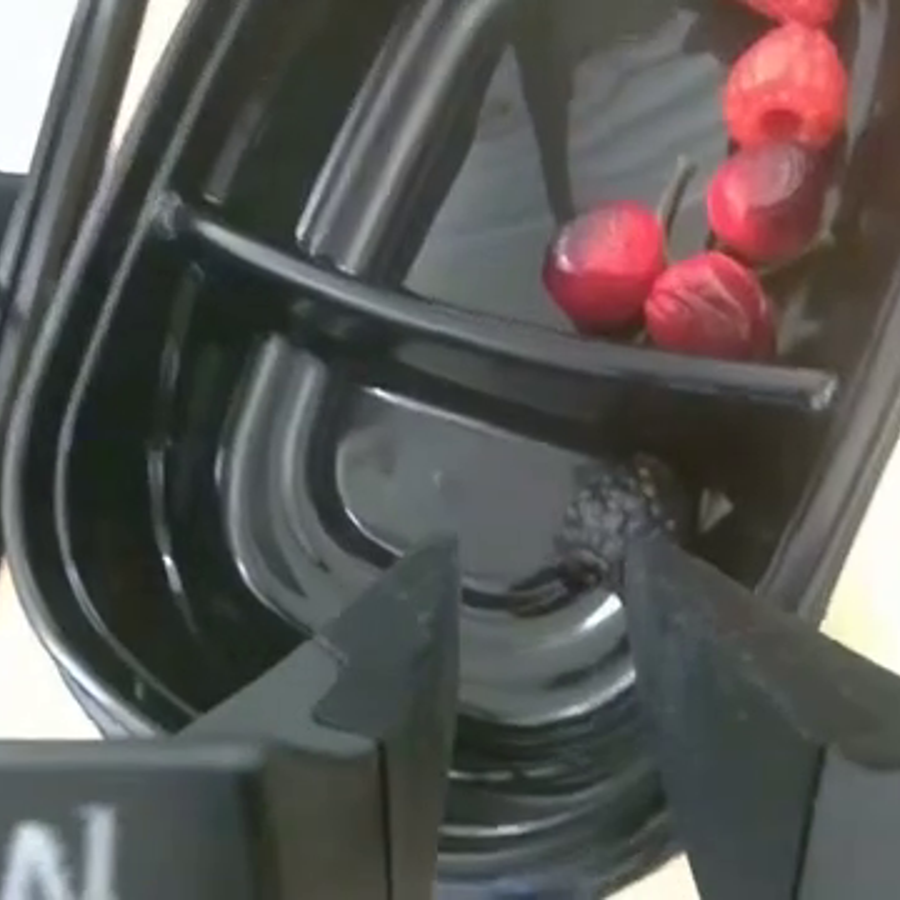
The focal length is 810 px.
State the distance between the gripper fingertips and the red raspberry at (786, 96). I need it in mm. Around 113 millimetres to the red raspberry at (786, 96).
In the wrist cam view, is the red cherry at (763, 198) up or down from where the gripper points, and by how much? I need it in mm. Estimate: 47 millimetres up.
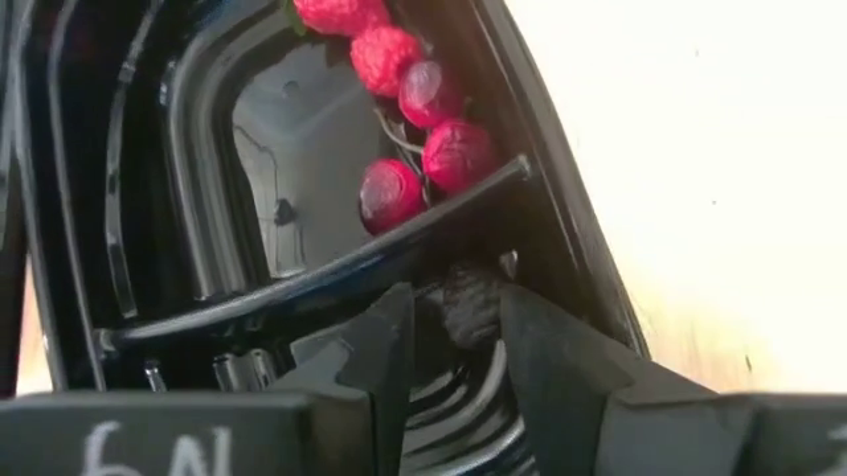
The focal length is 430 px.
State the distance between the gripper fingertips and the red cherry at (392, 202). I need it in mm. Around 43 millimetres to the red cherry at (392, 202).
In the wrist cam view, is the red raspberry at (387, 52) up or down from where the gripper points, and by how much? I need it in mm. Estimate: 64 millimetres up.
